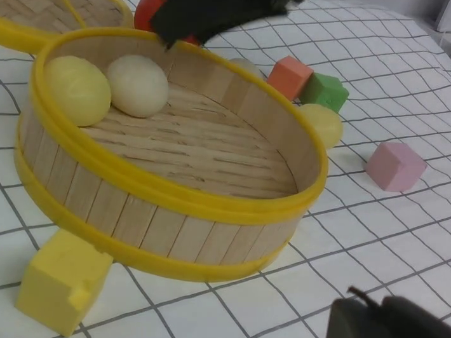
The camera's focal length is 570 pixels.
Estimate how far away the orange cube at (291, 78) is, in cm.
60.2
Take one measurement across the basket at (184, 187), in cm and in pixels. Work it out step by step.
Actual span ≈ 18.8 cm
Edge pixels: (31, 88), (297, 224)
Span in the image = √((297 - 31)² + (224 - 88)²) = 299 px
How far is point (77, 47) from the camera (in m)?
0.43
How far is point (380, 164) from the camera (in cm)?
54.6
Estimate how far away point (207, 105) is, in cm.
49.4
